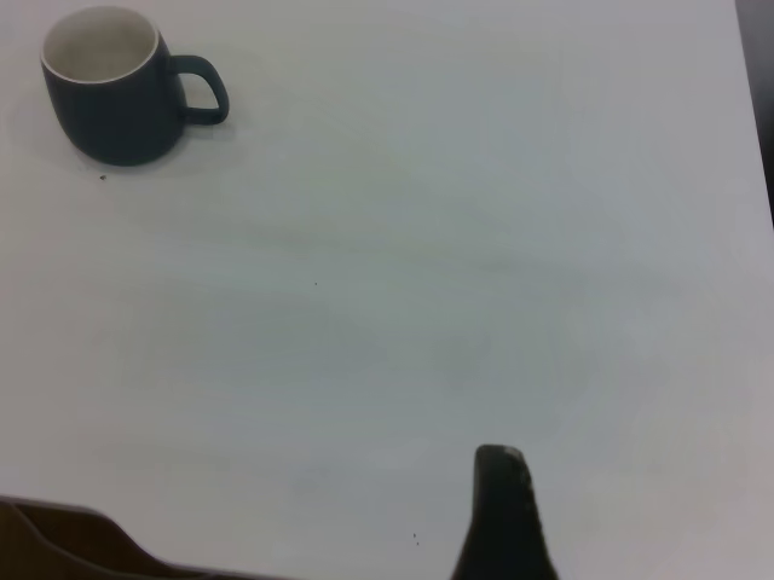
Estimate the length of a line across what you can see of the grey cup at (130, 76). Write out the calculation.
True size ≈ 9.8 cm
Endpoints: (58, 119), (170, 54)
Apparent size = sqrt((170 - 58)^2 + (119 - 54)^2) = 129 px
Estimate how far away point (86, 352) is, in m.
0.503
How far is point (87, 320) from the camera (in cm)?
51.4
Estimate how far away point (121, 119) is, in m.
0.527
